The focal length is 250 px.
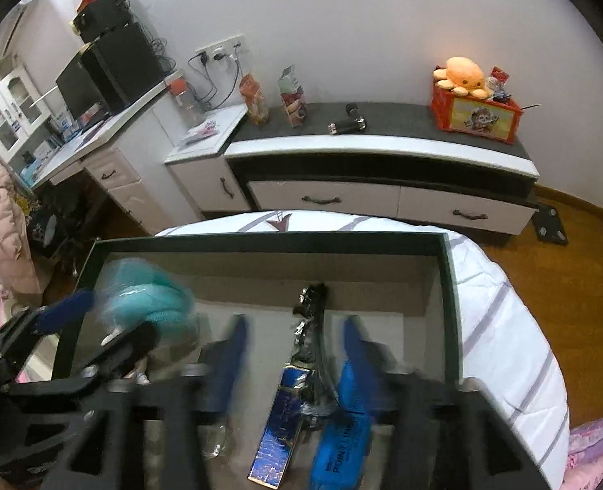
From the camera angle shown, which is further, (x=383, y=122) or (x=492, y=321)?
(x=383, y=122)

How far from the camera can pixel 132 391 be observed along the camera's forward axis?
0.202ft

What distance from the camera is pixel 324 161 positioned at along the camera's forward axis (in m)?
0.819

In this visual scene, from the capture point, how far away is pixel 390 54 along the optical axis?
0.718m

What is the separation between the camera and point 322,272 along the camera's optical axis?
0.156 m

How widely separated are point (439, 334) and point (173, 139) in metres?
1.208

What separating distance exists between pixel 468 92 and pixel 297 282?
86.6 centimetres

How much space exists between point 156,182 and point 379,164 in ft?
2.895

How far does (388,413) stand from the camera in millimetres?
62

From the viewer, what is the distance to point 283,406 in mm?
118

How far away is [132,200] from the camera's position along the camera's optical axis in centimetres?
96.4

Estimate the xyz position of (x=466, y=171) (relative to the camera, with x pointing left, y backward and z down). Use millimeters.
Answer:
(-551, -683, -253)

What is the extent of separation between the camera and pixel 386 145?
0.728 m

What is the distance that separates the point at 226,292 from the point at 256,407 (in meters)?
0.088

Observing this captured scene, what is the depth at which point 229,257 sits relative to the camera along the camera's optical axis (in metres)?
0.162

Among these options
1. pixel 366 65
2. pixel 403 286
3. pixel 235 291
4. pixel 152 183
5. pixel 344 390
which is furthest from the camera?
pixel 152 183

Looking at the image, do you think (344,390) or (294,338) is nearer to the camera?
(344,390)

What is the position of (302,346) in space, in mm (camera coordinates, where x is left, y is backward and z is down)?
(-1, -140, 59)

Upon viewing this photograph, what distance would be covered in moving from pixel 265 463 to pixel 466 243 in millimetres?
216

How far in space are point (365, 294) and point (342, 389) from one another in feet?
0.202

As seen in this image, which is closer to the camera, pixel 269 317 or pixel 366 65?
pixel 269 317

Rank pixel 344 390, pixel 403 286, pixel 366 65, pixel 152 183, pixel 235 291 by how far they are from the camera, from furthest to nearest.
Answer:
pixel 152 183 > pixel 366 65 > pixel 235 291 > pixel 403 286 > pixel 344 390

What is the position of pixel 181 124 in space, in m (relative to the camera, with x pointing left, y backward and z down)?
(0.557, -0.998, -0.580)
